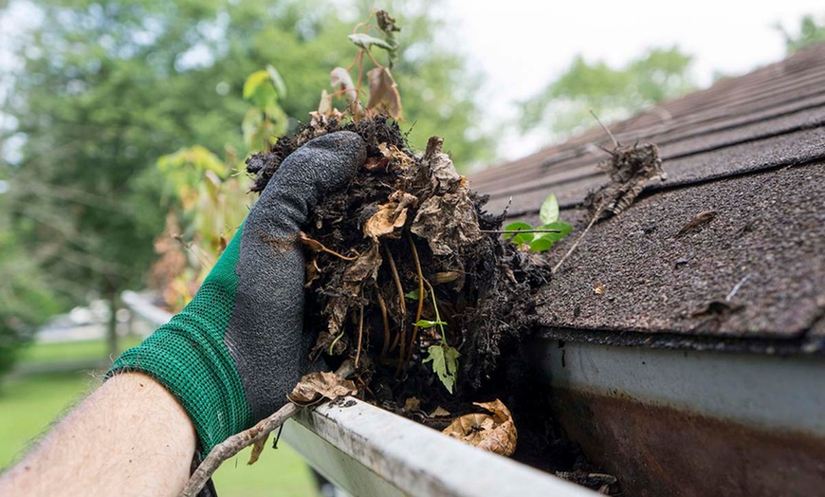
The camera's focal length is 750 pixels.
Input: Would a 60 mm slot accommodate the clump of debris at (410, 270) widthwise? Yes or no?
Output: No
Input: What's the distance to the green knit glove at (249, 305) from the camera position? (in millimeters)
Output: 405
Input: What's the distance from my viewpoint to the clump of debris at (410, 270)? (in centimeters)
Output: 41.6
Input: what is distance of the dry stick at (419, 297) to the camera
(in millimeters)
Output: 409
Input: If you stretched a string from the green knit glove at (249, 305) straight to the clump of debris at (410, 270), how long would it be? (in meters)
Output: 0.089
